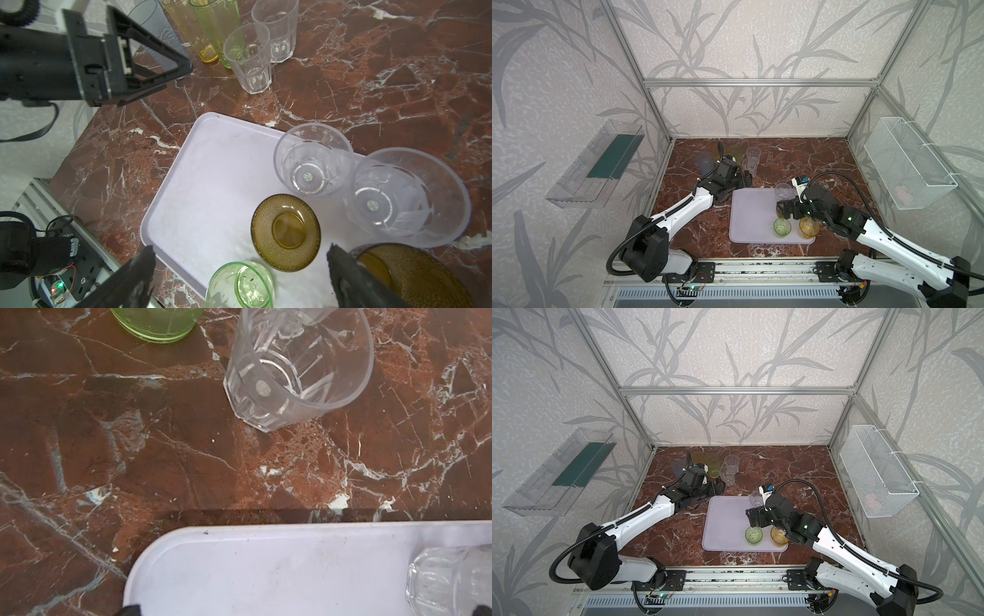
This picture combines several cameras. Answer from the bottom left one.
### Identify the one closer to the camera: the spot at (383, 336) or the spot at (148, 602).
The spot at (148, 602).

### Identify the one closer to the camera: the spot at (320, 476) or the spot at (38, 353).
The spot at (38, 353).

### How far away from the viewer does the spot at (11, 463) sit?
215mm.

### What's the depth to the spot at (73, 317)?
235mm, roughly.

